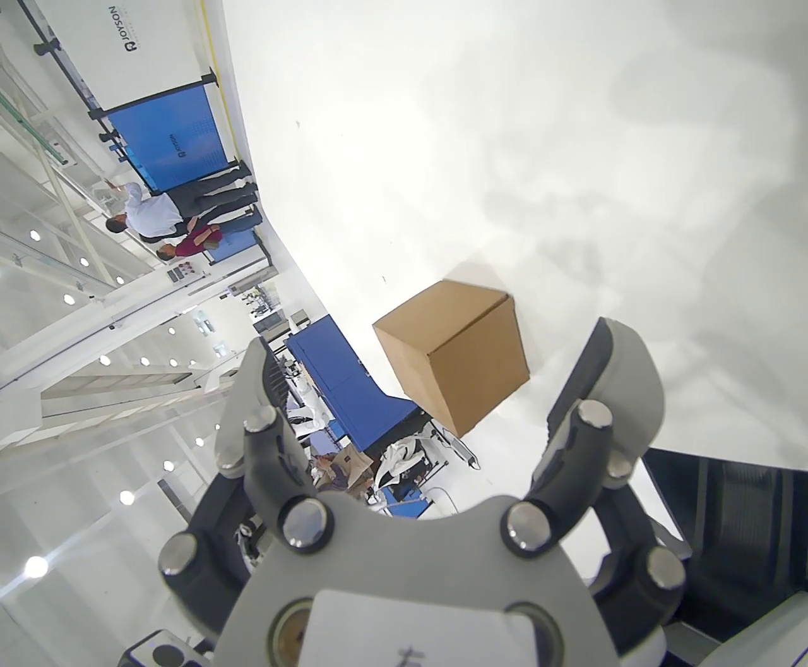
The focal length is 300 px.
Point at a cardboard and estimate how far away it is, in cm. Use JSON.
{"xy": [452, 343], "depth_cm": 20.3}
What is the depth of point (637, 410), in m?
0.076
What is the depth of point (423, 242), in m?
0.274
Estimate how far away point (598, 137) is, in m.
0.126
